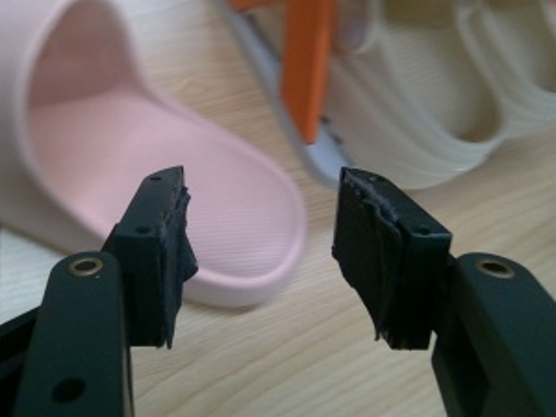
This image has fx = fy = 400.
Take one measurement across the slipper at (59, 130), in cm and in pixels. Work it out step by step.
Physical size ≈ 10.6 cm
Edge pixels: (17, 228), (113, 7)
Apparent size = √((113 - 17)² + (228 - 7)²) = 241 px
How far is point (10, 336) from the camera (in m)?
0.068
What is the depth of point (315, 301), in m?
0.224
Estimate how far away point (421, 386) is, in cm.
22.3
